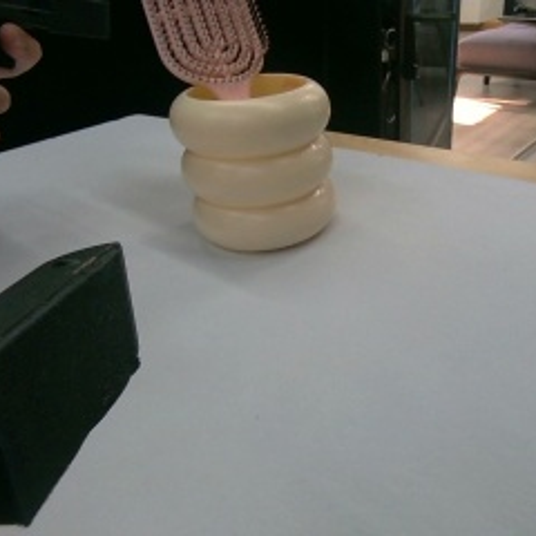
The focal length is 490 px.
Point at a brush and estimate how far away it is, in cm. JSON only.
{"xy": [208, 34], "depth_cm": 31.0}
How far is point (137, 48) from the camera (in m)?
0.97
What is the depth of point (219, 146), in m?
0.28
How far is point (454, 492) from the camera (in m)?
0.17
